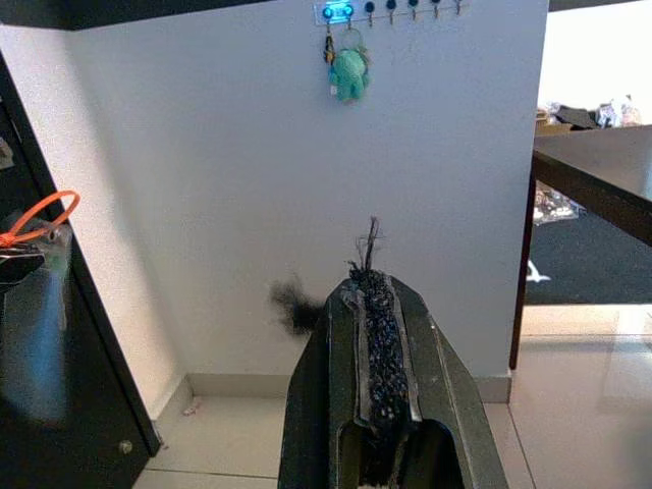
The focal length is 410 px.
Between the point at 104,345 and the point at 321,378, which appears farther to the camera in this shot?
the point at 104,345

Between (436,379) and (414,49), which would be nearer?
(436,379)

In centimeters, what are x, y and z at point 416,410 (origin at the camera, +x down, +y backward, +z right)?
(2.8, -6.8, 1.5)

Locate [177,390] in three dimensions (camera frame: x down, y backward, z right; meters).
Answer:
(0.420, -1.140, -0.414)

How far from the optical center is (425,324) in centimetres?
8.8

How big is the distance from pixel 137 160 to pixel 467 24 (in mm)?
717

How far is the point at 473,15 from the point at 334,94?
28.5cm

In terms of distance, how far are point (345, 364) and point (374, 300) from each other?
2.0 centimetres

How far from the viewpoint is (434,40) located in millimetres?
769

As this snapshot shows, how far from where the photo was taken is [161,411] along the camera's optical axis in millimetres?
1094

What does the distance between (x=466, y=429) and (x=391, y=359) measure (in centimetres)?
1.7

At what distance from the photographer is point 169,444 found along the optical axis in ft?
3.575

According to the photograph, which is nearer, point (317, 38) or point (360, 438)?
point (360, 438)

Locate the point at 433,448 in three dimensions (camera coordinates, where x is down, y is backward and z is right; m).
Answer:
(0.036, -0.070, 0.018)

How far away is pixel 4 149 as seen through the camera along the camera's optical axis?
2.345 ft

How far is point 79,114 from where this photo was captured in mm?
860

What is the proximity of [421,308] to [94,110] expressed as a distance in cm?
96.9

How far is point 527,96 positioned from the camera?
31.26 inches

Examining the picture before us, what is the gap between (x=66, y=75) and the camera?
2.734 ft

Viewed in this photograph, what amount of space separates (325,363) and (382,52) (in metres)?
0.807

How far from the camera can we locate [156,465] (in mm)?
1063
